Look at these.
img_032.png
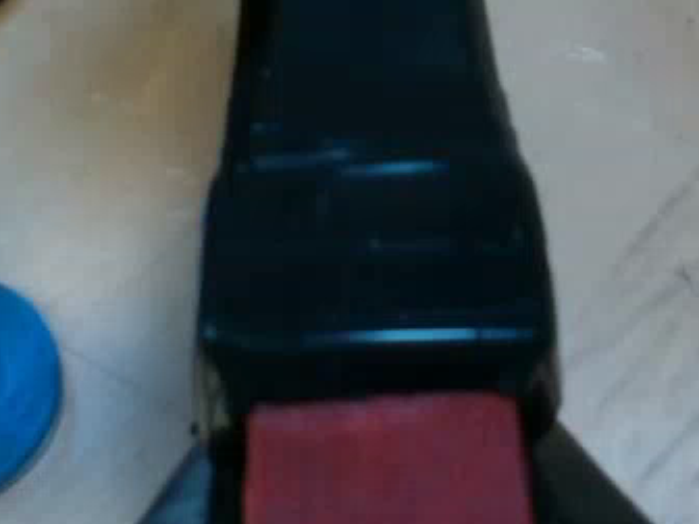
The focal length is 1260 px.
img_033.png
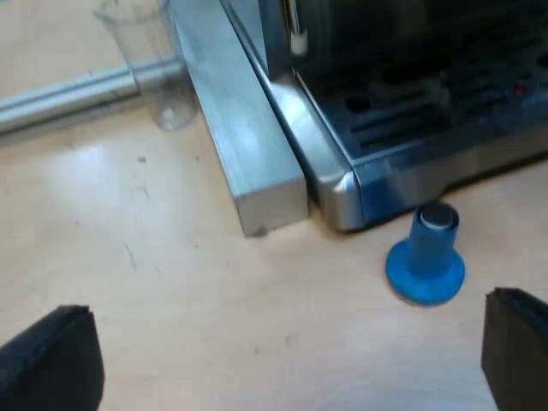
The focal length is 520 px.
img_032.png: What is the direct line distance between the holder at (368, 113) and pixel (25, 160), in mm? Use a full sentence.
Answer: The vector from the holder at (368, 113) to pixel (25, 160) has a length of 218 millimetres.
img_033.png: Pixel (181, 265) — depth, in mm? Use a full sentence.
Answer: The z-distance from the camera to pixel (181, 265) is 378 millimetres.
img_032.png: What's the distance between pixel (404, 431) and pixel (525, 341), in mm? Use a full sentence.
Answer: Measured point to point, pixel (404, 431) and pixel (525, 341) are 10 millimetres apart.
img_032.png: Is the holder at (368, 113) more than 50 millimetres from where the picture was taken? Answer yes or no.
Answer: Yes.
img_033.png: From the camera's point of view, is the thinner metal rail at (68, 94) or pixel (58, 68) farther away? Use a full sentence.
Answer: Ranking pixel (58, 68) and the thinner metal rail at (68, 94) by depth, the farther comes out as pixel (58, 68).
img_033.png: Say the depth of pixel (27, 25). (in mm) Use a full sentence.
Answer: Pixel (27, 25) lies at roughly 598 millimetres from the camera.
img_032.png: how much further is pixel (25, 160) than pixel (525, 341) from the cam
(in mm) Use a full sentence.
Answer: Measured from the camera, pixel (25, 160) sits behind pixel (525, 341) by 213 millimetres.
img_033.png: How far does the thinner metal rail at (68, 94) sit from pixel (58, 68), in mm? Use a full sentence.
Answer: The distance from pixel (58, 68) to the thinner metal rail at (68, 94) is 94 millimetres.
